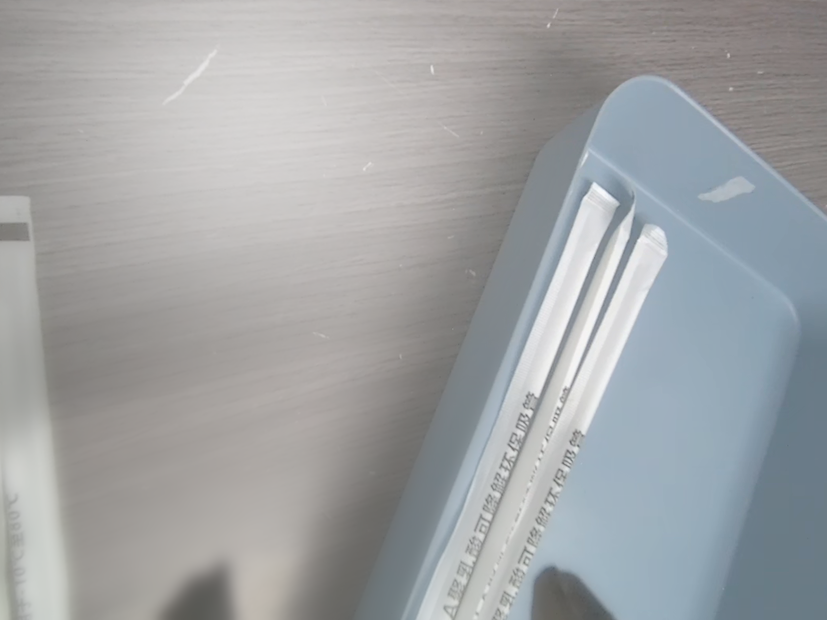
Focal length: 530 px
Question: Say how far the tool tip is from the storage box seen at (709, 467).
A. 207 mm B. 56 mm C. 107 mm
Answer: A.

